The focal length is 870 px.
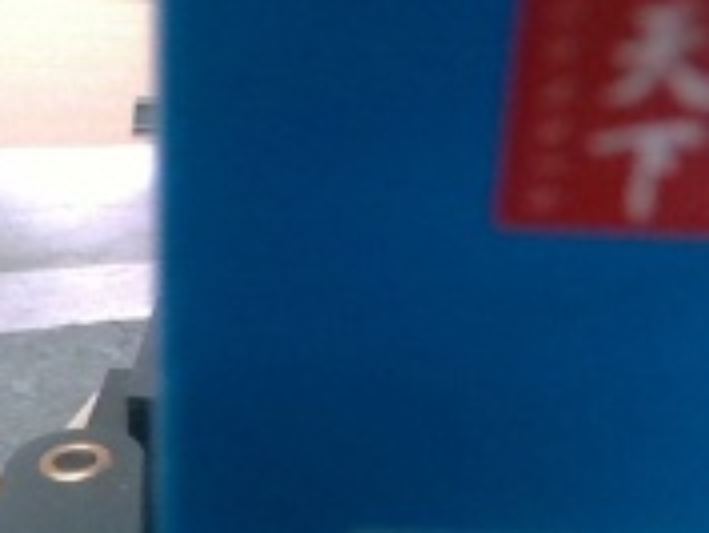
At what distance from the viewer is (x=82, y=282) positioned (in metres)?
1.718

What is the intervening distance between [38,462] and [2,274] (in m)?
1.734

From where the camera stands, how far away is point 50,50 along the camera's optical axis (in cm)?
136.7

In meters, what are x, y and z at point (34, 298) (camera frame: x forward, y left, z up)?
(1.636, 0.623, -0.063)

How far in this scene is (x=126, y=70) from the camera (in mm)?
1452

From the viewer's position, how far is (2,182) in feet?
6.527

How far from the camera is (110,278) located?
1760mm

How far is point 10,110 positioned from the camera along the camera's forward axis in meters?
1.389

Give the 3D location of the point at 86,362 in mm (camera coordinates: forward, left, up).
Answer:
(1514, 480, -172)

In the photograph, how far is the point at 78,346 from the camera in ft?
5.068

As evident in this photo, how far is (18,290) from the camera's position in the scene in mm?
1650

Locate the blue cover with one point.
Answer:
(630, 290)
